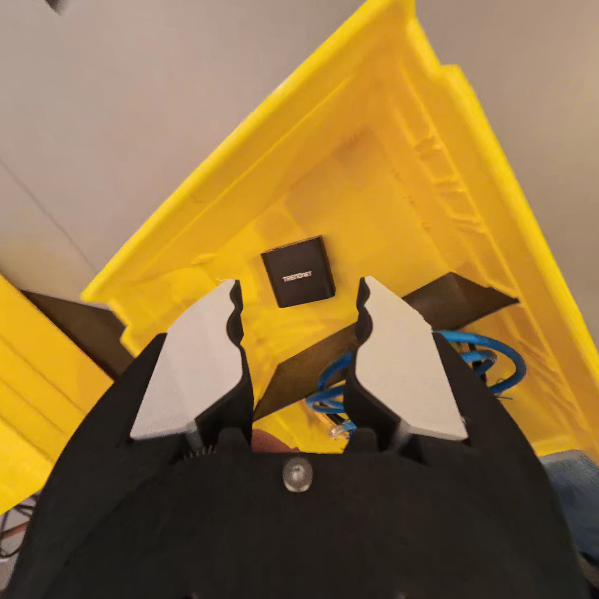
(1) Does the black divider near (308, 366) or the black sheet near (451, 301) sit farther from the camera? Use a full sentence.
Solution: Measured from the camera, the farther of the black divider near (308, 366) and the black sheet near (451, 301) is the black divider.
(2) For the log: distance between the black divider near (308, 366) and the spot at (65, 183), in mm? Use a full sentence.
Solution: The distance from the black divider near (308, 366) to the spot at (65, 183) is 292 mm.
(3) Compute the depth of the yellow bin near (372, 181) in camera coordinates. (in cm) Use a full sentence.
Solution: Measured from the camera, the yellow bin near (372, 181) is 19.2 cm away.
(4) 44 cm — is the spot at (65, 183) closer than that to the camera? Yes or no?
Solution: yes
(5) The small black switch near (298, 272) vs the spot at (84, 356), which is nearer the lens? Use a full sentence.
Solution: Of the small black switch near (298, 272) and the spot at (84, 356), nearest the camera position is the small black switch near (298, 272).
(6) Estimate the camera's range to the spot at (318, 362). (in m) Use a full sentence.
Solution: The spot at (318, 362) has a depth from the camera of 0.212 m.
